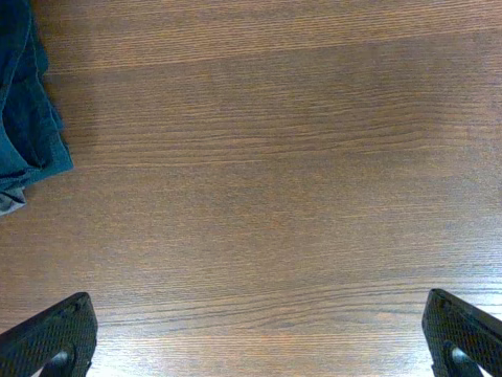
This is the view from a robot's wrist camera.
the navy garment at (4, 151) lateral offset: Left: 22.4 cm.
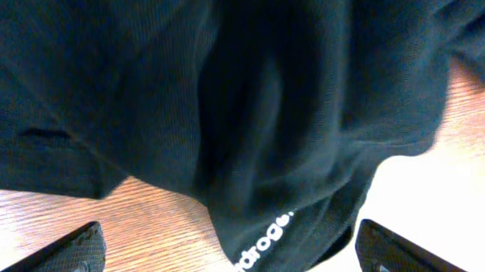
the small white logo lateral offset: Right: 0.9 cm.
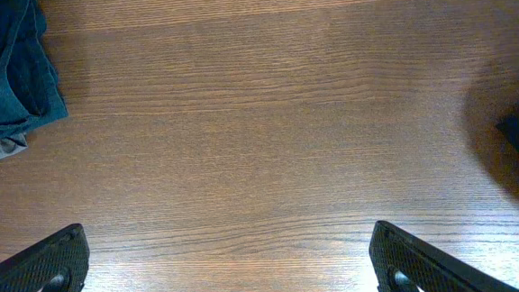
the navy garment at (9, 102) lateral offset: Left: 22.4 cm.
